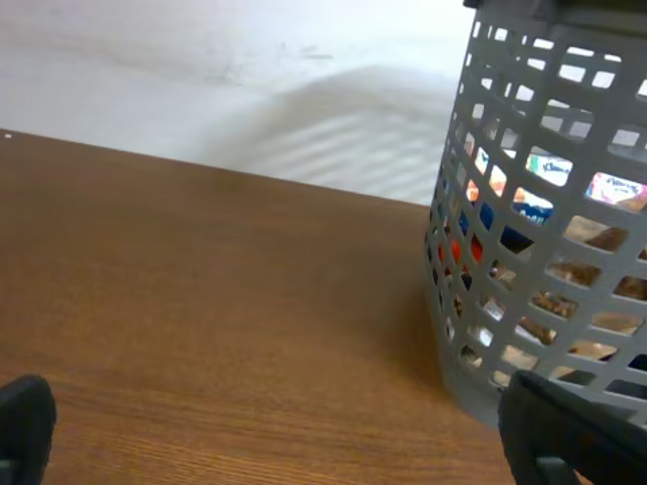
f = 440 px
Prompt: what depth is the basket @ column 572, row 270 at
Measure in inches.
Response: 9.5 in

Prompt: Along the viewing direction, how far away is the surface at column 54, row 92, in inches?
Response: 22.4 in

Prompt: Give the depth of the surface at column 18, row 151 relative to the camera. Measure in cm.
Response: 54.6 cm

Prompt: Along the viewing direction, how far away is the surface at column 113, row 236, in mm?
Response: 426 mm

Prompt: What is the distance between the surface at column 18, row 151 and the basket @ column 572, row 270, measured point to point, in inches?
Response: 24.8 in

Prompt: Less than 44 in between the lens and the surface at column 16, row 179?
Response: Yes

